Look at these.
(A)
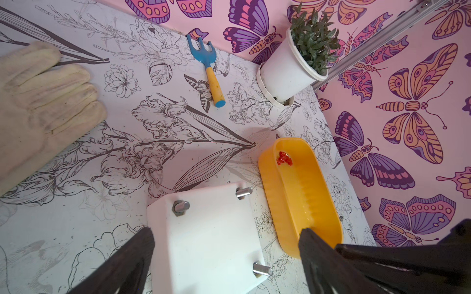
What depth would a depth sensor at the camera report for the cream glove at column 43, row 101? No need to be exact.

About 0.22 m

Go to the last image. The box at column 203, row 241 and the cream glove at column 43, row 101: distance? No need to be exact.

About 0.27 m

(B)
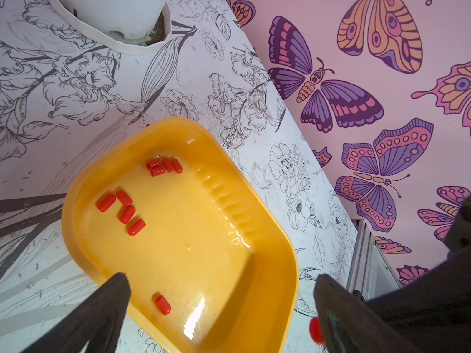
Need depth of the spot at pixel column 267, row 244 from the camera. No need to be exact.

About 0.28 m

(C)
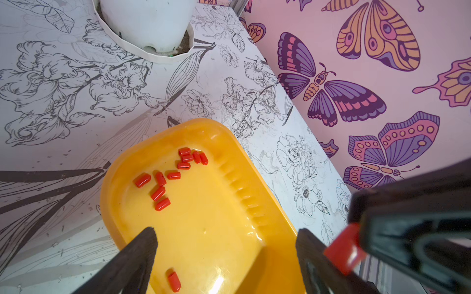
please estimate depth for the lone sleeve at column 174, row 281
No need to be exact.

About 0.19 m

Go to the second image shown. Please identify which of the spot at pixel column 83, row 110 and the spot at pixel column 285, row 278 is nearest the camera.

The spot at pixel column 83, row 110

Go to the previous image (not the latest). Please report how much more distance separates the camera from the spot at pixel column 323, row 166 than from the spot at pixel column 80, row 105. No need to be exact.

About 0.40 m

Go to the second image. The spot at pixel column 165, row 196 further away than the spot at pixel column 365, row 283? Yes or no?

No

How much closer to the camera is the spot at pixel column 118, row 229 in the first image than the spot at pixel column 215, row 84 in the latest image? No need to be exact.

0.13 m

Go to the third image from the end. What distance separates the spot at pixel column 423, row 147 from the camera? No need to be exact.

About 0.53 m

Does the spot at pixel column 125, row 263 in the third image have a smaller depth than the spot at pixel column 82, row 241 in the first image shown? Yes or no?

Yes

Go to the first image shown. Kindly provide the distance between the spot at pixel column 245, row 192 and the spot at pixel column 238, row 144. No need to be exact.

About 0.19 m

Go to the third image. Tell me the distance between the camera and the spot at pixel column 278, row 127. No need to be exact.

About 0.41 m

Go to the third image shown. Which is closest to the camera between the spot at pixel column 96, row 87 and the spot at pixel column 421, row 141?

The spot at pixel column 96, row 87

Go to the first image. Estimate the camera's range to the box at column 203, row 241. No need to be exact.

About 0.17 m

